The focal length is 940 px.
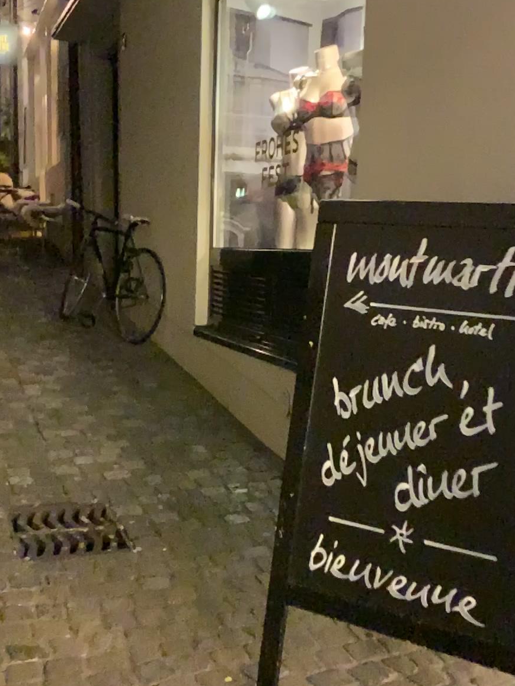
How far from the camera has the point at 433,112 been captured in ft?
9.64

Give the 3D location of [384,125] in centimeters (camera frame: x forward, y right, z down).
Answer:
(315, 42, -71)

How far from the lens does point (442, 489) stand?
2.08m

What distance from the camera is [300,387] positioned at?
7.42 ft

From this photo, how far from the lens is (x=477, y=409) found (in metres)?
2.05

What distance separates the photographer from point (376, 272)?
87.2 inches

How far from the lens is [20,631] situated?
2556 millimetres

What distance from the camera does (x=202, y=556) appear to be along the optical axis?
10.2 feet

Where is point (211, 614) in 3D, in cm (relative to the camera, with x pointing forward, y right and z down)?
(272, -14, 79)

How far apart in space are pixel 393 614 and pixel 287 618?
2.02 ft

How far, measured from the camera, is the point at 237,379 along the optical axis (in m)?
4.57

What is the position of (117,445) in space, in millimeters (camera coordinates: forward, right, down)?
(4277, -635, 467)

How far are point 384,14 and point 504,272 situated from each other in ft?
4.81

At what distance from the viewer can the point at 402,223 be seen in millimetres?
2198

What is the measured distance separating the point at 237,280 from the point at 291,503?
270 cm
